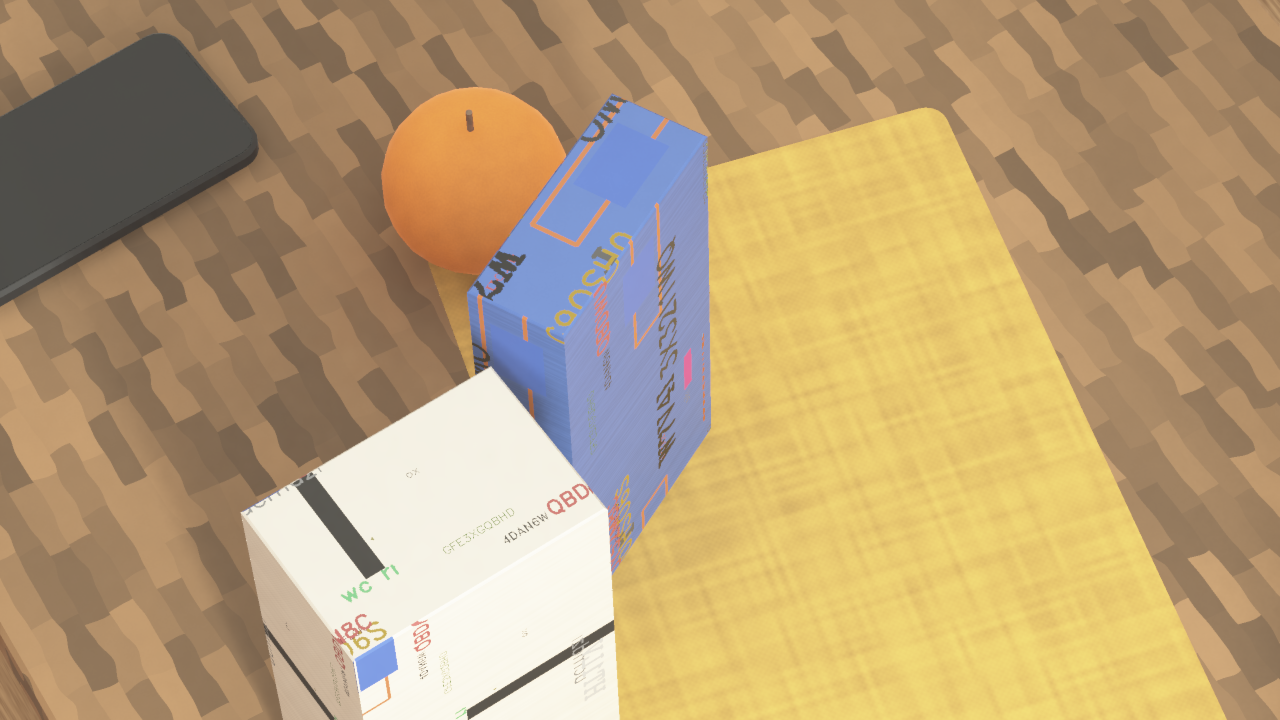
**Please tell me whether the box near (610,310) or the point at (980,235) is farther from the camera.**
The point at (980,235).

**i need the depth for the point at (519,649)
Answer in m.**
1.26 m.

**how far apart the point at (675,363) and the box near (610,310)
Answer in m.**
0.09 m.

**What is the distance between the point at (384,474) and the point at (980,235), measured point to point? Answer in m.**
0.34 m.

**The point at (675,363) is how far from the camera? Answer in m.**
1.37 m.

